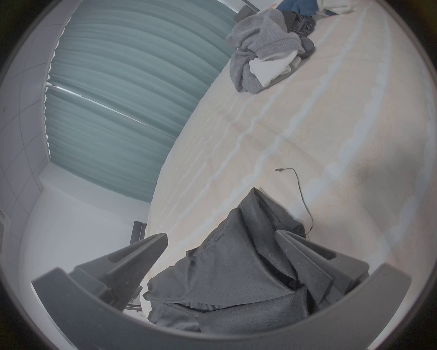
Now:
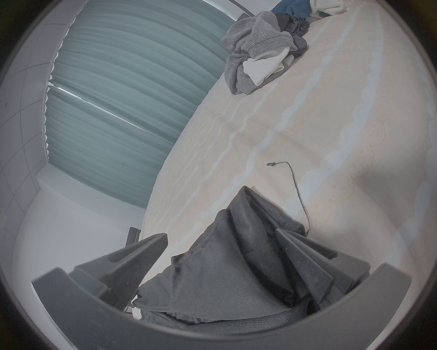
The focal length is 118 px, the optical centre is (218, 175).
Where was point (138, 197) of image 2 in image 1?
[142, 191]
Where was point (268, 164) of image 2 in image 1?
[276, 169]
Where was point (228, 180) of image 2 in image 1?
[237, 180]
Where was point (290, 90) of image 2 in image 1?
[297, 95]
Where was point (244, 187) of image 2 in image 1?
[254, 189]
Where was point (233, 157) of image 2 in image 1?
[241, 158]
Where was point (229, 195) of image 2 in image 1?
[239, 195]
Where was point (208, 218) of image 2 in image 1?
[219, 215]
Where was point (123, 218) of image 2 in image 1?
[127, 212]
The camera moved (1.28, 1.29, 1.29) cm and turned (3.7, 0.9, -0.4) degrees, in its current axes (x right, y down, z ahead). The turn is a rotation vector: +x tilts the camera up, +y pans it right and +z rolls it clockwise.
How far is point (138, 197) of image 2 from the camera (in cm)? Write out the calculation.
In image 1: (142, 191)
Lens distortion: too large to triangulate
Depth by eye ≈ 203.5 cm
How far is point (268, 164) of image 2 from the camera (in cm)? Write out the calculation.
In image 1: (276, 169)
Lens distortion: small
Corrected for the turn = (276, 169) rotated by (-3.7, -0.9, 0.4) degrees = (274, 177)
Disparity in y = 177 - 164 = 13 px
Pixels from centre = 177 - 175 = 2 px
Depth = (focal length × move down - pixels from centre × move ahead) / disparity = (118 × 1.29 - 2 × 1.29) / 13 = (152.22 - 2.58) / 13 = 149.64 / 13 = 11.5 cm
